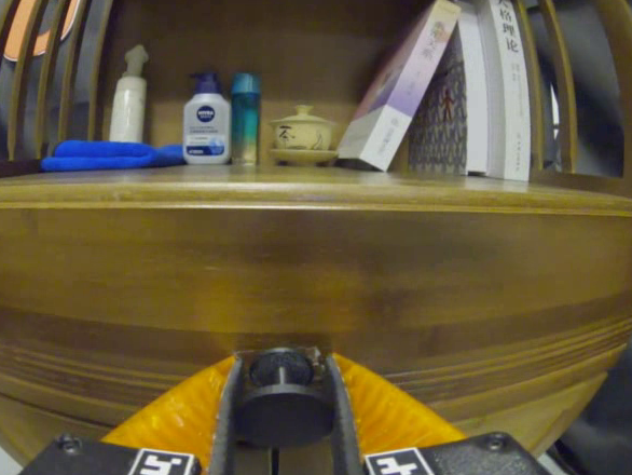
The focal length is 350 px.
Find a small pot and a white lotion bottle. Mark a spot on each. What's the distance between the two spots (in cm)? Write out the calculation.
Small pot: pixel (301, 130), depth ≈ 38.1 cm
White lotion bottle: pixel (128, 103), depth ≈ 39.2 cm
Gap in the image plane ≈ 23.1 cm
Depth gap = 39.2 − 38.1 = 1.1 cm
Distance = √(gap in the image plane² + depth gap²) = √(23.1² + 1.1²) = 23.1 cm
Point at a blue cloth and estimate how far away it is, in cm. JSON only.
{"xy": [80, 157], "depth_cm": 31.1}
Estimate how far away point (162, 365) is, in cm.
14.1
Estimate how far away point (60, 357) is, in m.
0.14
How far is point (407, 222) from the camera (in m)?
0.13
